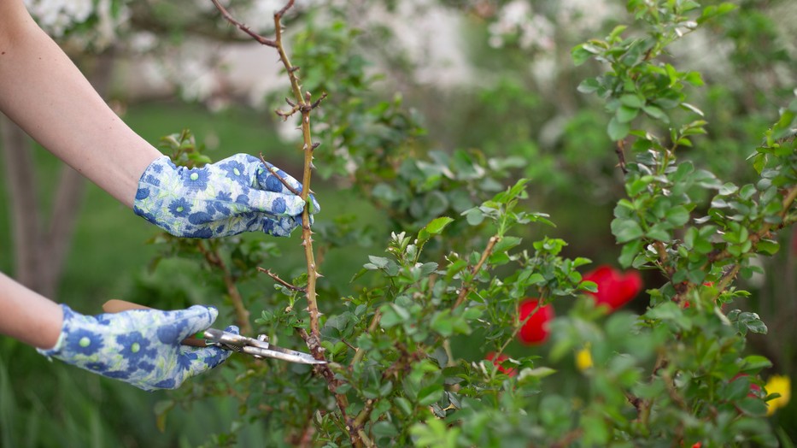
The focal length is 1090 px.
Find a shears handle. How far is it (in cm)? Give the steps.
Pixel: (131, 305)
Edges: (108, 301), (207, 345)
Apparent span = √((207 - 108)² + (345 - 301)²) = 108 px
Real span ≈ 9.7 cm
Depth = focal length · real span / apparent span = 1090 · 9.7 / 108 = 97.9 cm
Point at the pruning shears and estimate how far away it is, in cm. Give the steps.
Pixel: (227, 339)
Edges: (102, 305), (325, 363)
Apparent span = √((325 - 102)² + (363 - 305)²) = 230 px
Real span ≈ 20.5 cm
Depth = focal length · real span / apparent span = 1090 · 20.5 / 230 = 97.2 cm
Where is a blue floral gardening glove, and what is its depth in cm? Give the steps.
Pixel: (138, 345)
Edges: (38, 349), (231, 352)
Apparent span = √((231 - 38)² + (352 - 349)²) = 193 px
Real span ≈ 16.4 cm
Depth = focal length · real span / apparent span = 1090 · 16.4 / 193 = 92.6 cm
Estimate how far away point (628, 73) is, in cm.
96.1
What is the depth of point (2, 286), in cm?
90.4
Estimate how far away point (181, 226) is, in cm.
103.7
